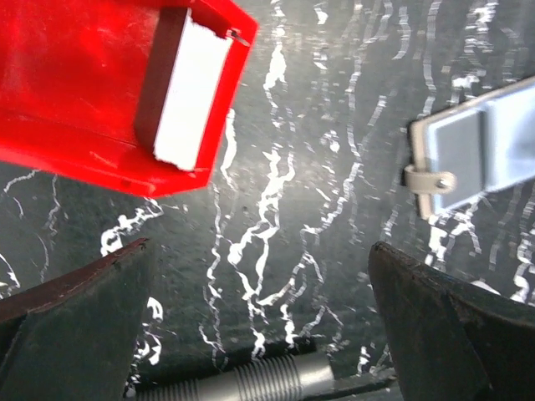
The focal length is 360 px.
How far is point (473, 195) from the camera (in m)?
0.365
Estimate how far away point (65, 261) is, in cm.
29.3
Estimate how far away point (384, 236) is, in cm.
37.0
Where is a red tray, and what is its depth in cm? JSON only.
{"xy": [33, 64], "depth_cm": 23.8}
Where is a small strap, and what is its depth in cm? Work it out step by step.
Pixel: (427, 183)
Edge pixels: (405, 177), (454, 187)
Span in pixels = √((454 − 405)² + (187 − 177)²) = 50 px
Physical span ≈ 4.5 cm
Depth = focal length × physical span ÷ span in pixels = 360 × 4.5 ÷ 50 = 32.4 cm
